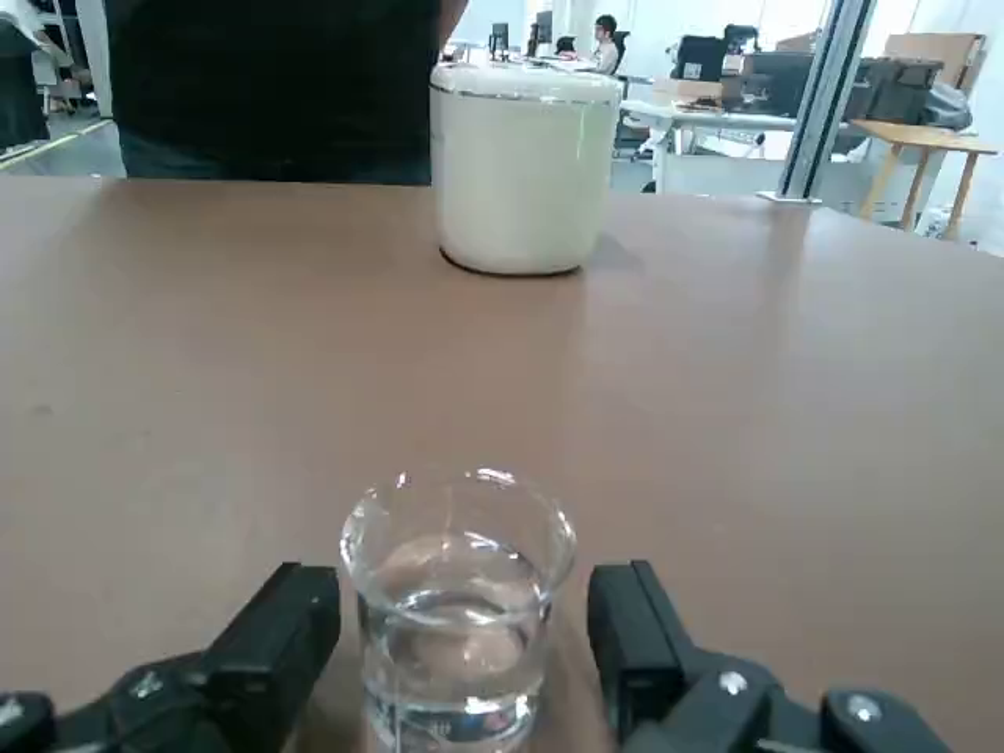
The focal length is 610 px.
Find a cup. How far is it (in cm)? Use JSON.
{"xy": [433, 670], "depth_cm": 12.7}
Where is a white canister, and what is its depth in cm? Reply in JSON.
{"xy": [521, 134], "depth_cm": 39.8}
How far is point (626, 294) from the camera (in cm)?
44.3
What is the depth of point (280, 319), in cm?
36.1
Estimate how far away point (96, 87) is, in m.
5.929
